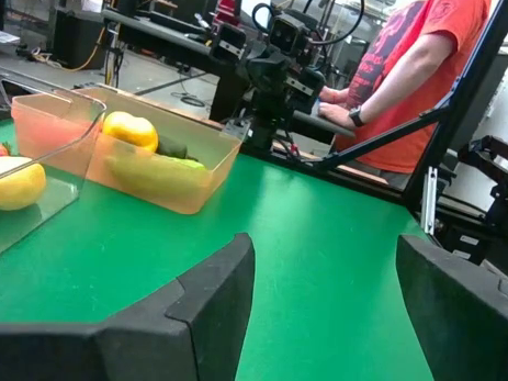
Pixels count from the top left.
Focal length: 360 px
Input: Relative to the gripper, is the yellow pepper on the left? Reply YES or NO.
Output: YES
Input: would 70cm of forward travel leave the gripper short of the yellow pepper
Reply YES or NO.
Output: NO
